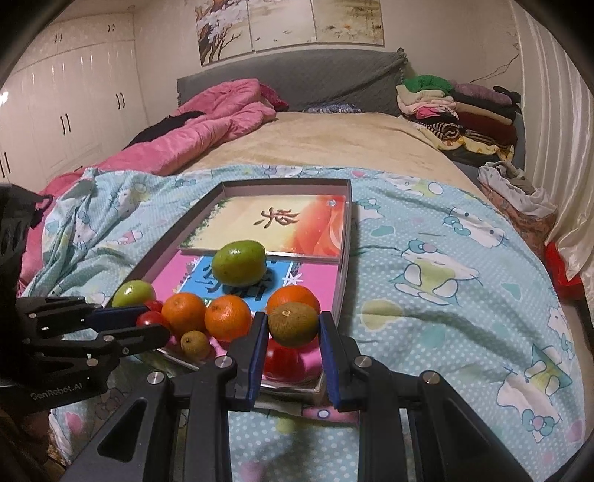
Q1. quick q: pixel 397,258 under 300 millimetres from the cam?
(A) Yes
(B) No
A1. (A)

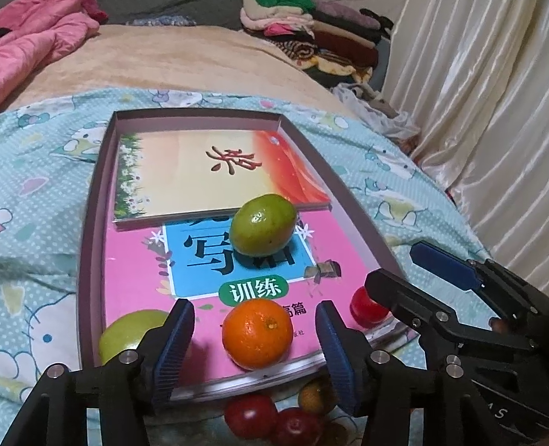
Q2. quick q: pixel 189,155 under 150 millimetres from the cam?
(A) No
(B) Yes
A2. (A)

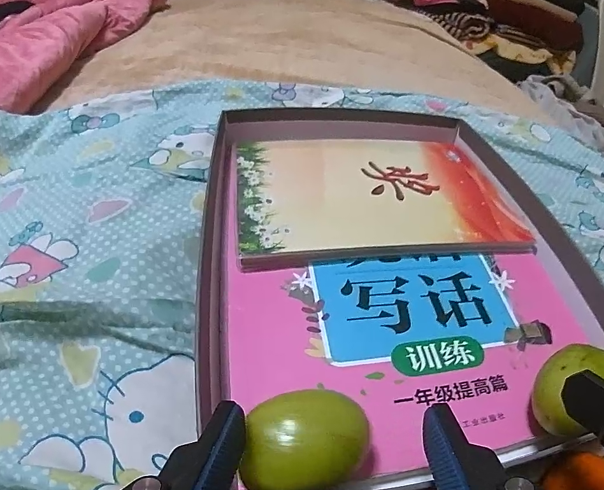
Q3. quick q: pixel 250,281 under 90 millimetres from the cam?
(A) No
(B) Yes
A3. (A)

